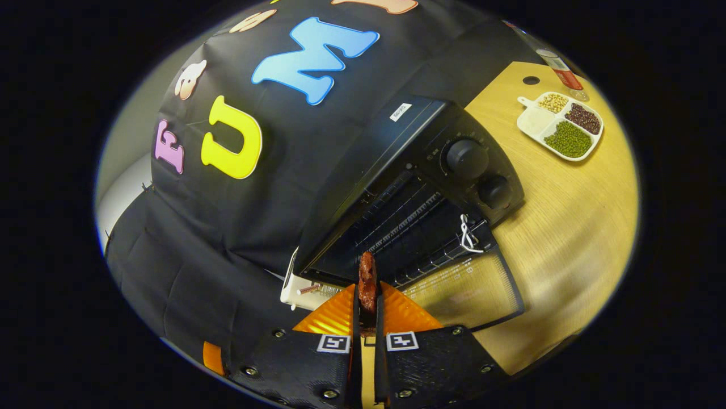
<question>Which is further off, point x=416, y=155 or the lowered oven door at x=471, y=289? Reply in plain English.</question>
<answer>The farther one is the lowered oven door at x=471, y=289.</answer>
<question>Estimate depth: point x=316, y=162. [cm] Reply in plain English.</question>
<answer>The depth is 54.7 cm.</answer>
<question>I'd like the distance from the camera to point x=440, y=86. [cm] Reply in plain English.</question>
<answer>I'd say 33.5 cm.</answer>
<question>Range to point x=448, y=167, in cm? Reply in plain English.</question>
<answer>The camera is 13.7 cm from point x=448, y=167.</answer>
